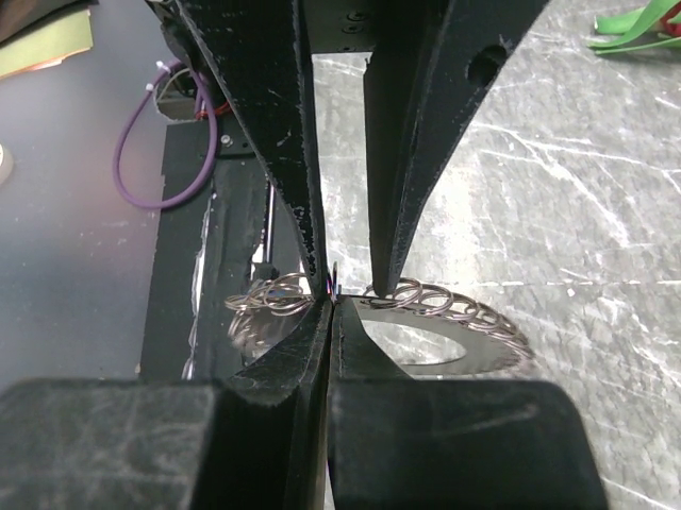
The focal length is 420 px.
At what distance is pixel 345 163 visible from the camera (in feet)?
1.472

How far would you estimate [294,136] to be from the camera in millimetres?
90

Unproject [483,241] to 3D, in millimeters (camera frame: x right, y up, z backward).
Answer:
(131, 11, -404)

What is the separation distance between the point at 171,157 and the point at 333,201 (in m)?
0.195

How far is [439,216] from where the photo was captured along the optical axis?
41.7 cm

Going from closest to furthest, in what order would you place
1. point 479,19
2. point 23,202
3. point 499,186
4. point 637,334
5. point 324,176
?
1. point 479,19
2. point 637,334
3. point 499,186
4. point 324,176
5. point 23,202

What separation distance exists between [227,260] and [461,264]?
0.768ft

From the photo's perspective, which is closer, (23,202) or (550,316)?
(550,316)

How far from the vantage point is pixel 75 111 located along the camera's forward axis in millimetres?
514

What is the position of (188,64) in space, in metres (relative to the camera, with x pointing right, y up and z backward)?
(-0.156, 0.185, -0.406)

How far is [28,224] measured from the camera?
0.473 metres

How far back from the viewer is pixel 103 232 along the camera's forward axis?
1.498 feet

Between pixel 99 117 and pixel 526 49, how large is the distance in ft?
1.664

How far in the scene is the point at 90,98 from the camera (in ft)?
1.695

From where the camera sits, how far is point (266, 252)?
430 millimetres

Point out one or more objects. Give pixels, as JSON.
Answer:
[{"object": "keyring", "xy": [452, 306]}]

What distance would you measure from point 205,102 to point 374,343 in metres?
0.451

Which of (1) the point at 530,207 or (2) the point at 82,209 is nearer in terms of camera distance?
(1) the point at 530,207
